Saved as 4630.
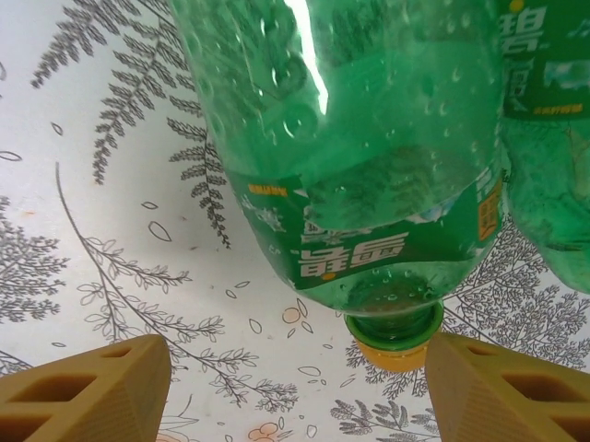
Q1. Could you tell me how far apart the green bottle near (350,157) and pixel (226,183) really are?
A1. approximately 6.3 cm

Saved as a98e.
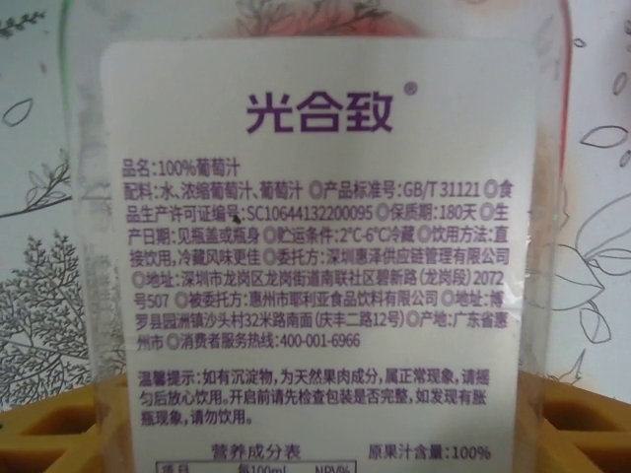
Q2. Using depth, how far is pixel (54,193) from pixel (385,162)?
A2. approximately 8.2 cm

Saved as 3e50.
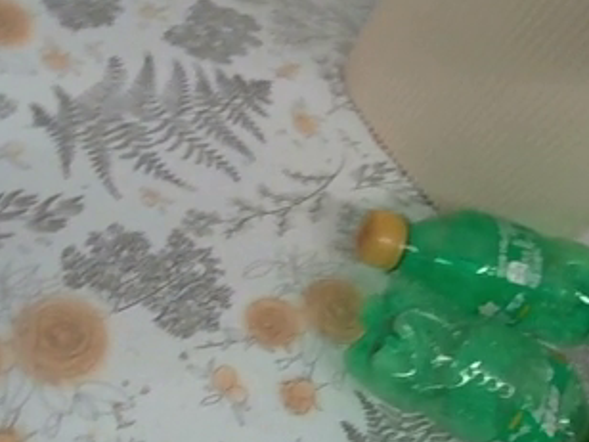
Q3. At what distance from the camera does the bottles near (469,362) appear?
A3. approximately 35.7 cm

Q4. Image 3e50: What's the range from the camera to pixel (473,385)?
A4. approximately 35.7 cm

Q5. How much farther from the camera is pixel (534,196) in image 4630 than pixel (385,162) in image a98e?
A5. 6.2 cm

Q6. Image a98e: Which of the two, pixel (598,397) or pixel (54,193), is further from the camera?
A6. pixel (54,193)

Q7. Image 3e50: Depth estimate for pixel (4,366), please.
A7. approximately 32.0 cm

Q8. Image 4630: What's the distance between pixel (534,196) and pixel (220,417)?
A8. approximately 14.6 cm

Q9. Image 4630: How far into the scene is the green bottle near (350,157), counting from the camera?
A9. approximately 5.9 cm

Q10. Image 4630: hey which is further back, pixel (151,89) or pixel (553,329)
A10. pixel (553,329)

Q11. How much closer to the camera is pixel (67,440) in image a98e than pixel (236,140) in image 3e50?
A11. 38.6 cm

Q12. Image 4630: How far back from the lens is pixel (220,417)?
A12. approximately 15.3 cm

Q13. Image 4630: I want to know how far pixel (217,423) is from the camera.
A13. approximately 15.4 cm

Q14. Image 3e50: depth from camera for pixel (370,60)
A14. approximately 48.6 cm

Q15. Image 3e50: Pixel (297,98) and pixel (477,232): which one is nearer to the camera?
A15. pixel (477,232)

